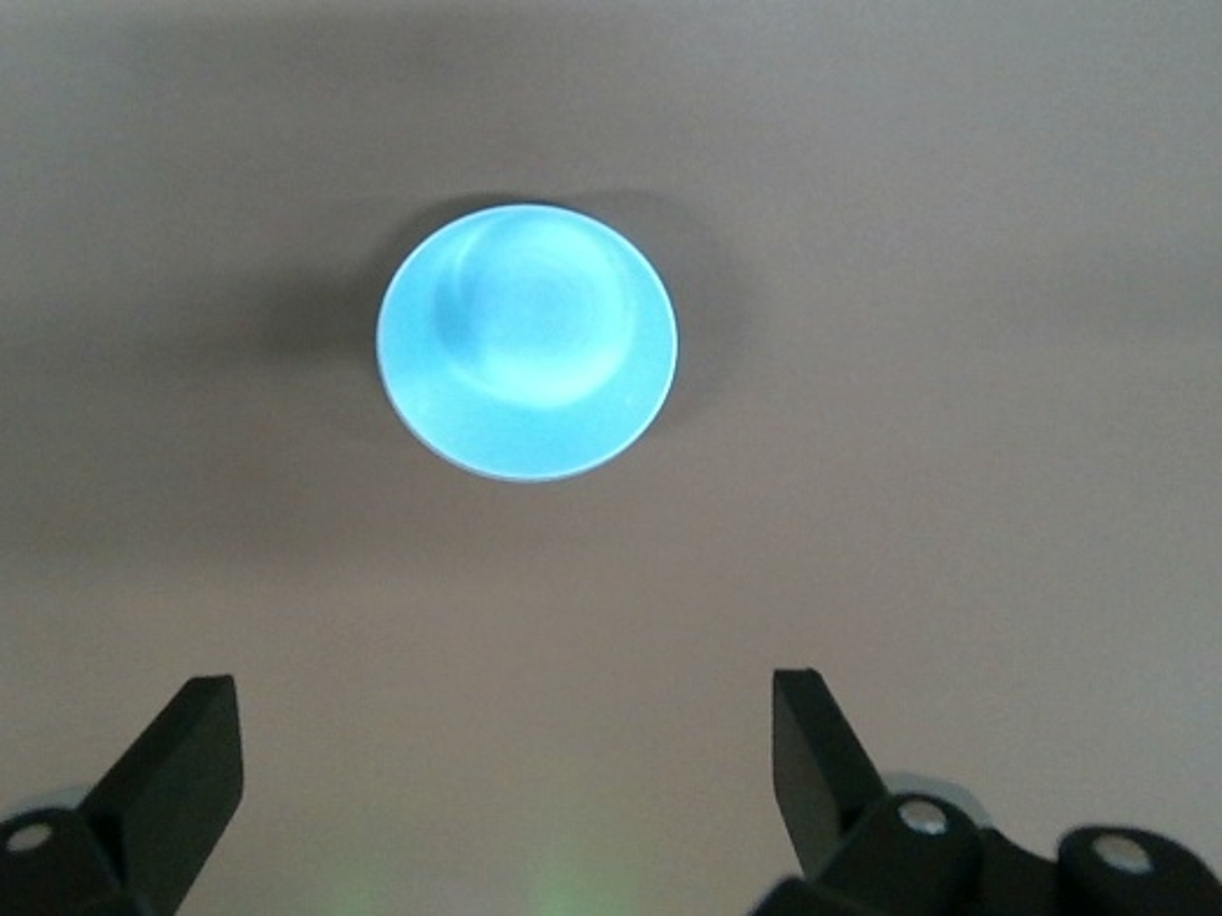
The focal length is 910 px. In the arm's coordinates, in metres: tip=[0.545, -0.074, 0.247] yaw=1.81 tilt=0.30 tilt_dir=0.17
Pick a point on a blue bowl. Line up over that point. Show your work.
Blue bowl: at (526, 321)
Going straight down, the gripper lands at: (546, 270)
Error right in the image ~ -0.010 m
Error up in the image ~ -0.023 m
Image right, in the arm's axes = (cos(yaw), sin(yaw)) = (cos(1.81), sin(1.81)) = (-0.237, 0.972)
Image up, in the arm's axes = (-sin(yaw), cos(yaw)) = (-0.972, -0.237)
Move = error right * image right + error up * image up = -0.010 * (-0.237, 0.972) + (-0.023) * (-0.972, -0.237) = (0.025, -0.004) m
Goal = tip + move = (0.545, -0.074) + (0.025, -0.004) = (0.570, -0.078) m
Length of the move = sqrt(0.025**2 + (-0.004)**2) = 0.025 m
Lined up to begin with (within 0.02 m)? 0.025 >= 0.02, so no
